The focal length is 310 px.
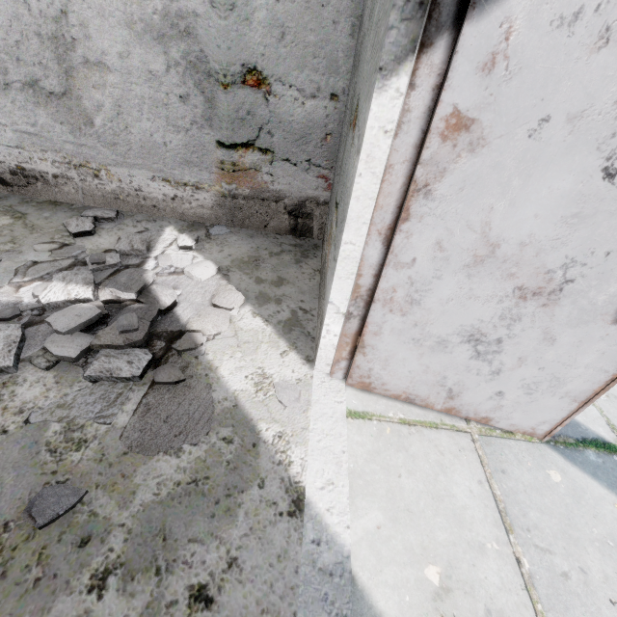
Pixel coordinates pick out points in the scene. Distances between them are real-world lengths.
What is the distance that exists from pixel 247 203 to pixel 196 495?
2.60 m

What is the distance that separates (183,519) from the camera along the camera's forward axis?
4.15 feet

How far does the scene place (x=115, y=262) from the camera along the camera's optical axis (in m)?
2.46

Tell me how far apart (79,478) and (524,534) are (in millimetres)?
2054

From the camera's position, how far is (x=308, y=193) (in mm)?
3029

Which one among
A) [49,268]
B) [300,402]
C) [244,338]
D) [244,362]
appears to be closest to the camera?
[300,402]

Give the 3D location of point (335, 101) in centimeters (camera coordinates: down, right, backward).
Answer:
(-171, 22, -254)

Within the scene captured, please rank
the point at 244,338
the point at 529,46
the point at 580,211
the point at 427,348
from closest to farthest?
the point at 529,46 → the point at 580,211 → the point at 427,348 → the point at 244,338

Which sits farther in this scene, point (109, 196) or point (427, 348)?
point (109, 196)

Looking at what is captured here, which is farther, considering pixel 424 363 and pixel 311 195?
pixel 311 195

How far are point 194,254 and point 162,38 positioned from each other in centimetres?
164

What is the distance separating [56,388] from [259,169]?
2336mm

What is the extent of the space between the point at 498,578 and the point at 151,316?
2272mm

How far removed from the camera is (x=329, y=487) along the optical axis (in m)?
1.43

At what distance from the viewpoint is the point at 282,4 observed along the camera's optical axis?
7.22 feet

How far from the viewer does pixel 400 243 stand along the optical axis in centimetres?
127

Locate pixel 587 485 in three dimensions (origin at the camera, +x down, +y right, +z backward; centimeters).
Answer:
(97, 154, -170)

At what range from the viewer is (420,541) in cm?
140

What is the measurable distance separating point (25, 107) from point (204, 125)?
1.59 metres

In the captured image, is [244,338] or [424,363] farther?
[244,338]

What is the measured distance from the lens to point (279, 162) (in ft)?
9.41

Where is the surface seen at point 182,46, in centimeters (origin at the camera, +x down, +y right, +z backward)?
(-202, -97, -239)

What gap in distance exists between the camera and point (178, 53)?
241cm
